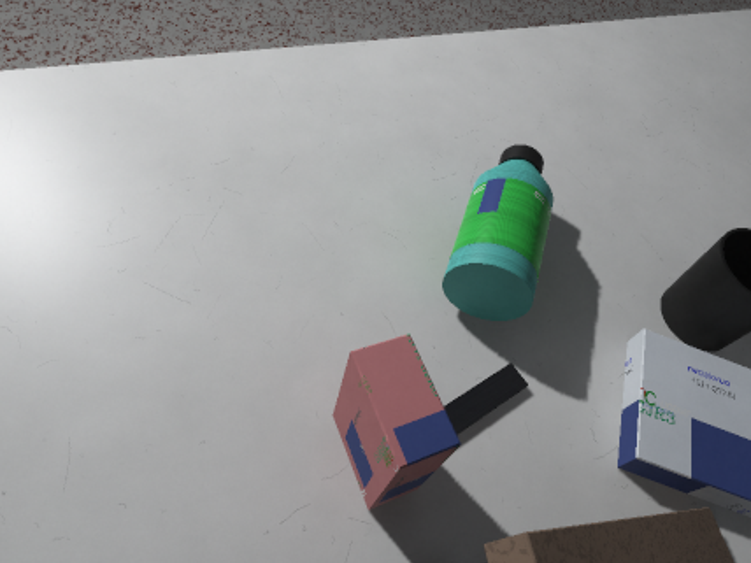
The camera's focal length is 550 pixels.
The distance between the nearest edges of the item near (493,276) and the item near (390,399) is 7 centimetres.
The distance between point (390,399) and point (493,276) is 11 centimetres.
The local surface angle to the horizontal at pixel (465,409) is 0°.
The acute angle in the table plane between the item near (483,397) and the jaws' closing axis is 37°.
